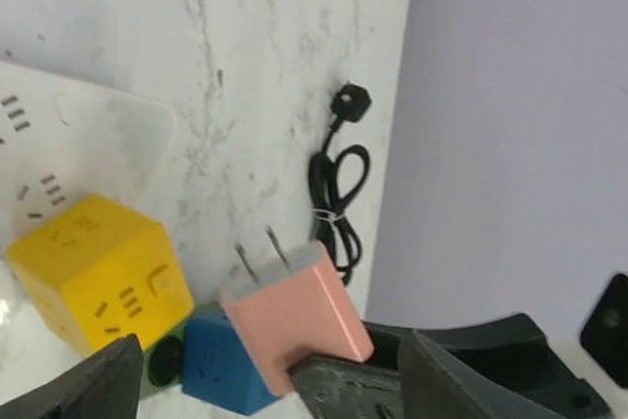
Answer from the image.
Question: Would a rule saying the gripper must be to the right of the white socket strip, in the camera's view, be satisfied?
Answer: Yes

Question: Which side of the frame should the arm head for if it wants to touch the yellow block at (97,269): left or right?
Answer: Left

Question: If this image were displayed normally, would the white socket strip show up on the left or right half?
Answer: Left

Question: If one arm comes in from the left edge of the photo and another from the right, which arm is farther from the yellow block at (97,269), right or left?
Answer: Right

